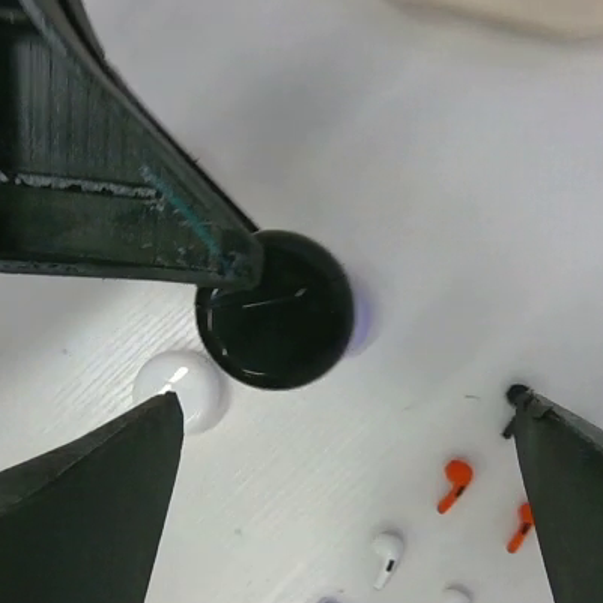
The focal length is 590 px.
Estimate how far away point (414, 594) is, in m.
0.342
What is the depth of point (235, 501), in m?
0.345
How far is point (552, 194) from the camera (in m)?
0.346
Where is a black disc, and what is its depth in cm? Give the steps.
Pixel: (275, 336)
Endpoints: (222, 369), (336, 261)
Size in the image = sqrt((336 - 222)^2 + (369 - 261)^2) = 157 px
Actual size ≈ 4.6 cm
Distance = focal length * actual size / size in the image = 590 * 4.6 / 157 = 17.3 cm
